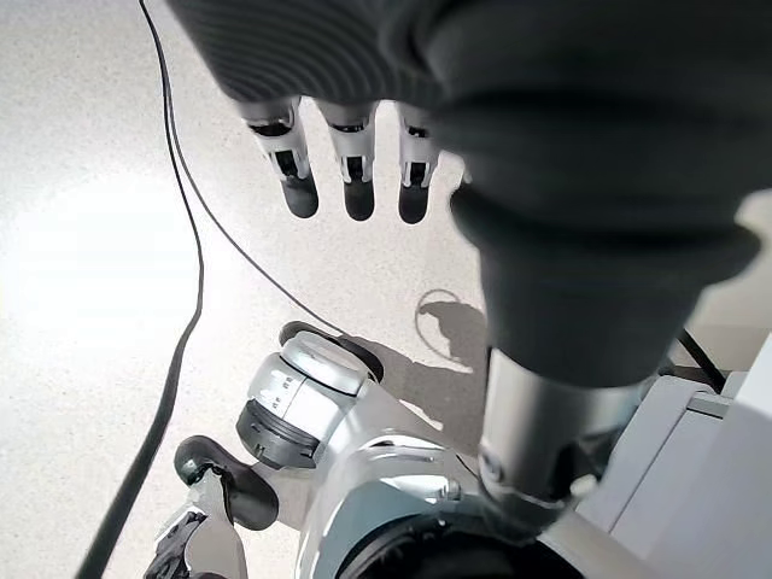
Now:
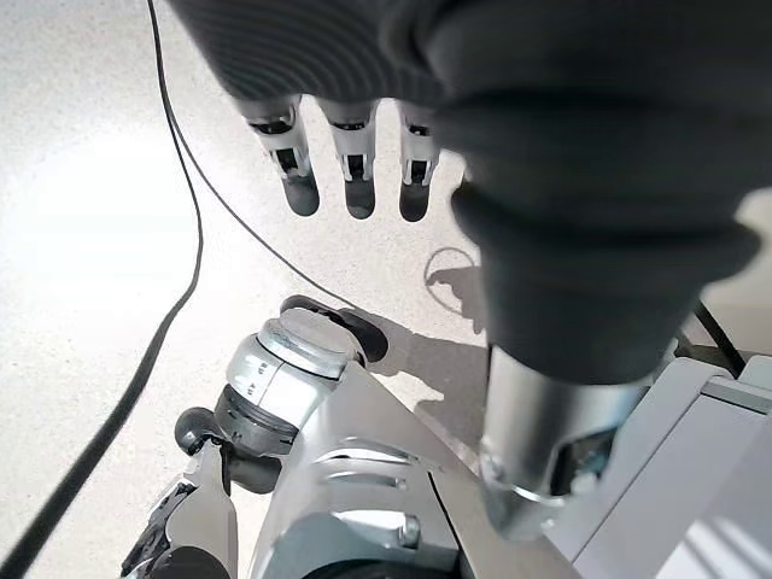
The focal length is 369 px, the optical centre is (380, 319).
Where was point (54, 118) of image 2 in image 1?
[64, 159]
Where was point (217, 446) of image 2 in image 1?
[218, 476]
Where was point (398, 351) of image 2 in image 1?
[394, 378]
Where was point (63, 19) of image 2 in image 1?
[77, 69]
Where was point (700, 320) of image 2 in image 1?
[682, 343]
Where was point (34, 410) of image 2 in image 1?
[27, 444]
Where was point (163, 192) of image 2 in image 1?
[167, 226]
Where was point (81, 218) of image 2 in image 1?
[86, 252]
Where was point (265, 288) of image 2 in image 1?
[266, 317]
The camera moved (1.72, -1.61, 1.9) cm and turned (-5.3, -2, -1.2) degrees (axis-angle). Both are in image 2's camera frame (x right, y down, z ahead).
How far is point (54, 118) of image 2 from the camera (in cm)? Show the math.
Same point in image 1: (64, 159)
Lens distortion: small
Without the rotation = (64, 159) rotated by (5.3, 2, 1.2) degrees = (76, 115)
Disparity in x = 76 - 54 = 22 px
Pixels from centre = 76 - 380 = -304 px
Depth = (focal length * move right - pixels from centre * move ahead) / disparity = (369 * 1.72 - (-304) * 1.9) / 22 = (634.68 - (-577.6)) / 22 = 1212.28 / 22 = 55.1 cm
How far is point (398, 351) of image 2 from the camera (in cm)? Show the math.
Same point in image 1: (394, 378)
Lens distortion: small
Without the rotation = (394, 378) rotated by (5.3, 2, 1.2) degrees = (406, 344)
Disparity in x = 406 - 398 = 8 px, too small to triangulate
Estimated depth: about 71.3 cm
